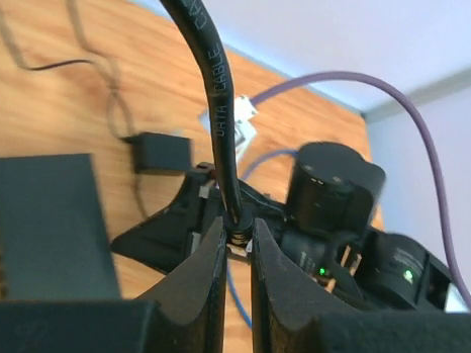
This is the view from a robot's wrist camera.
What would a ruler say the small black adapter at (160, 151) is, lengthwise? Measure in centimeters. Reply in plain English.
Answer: Best guess, 7.6 centimetres.
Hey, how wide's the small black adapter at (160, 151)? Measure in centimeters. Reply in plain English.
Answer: It measures about 4.8 centimetres.
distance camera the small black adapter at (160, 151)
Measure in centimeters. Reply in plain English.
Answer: Roughly 46.8 centimetres from the viewpoint.
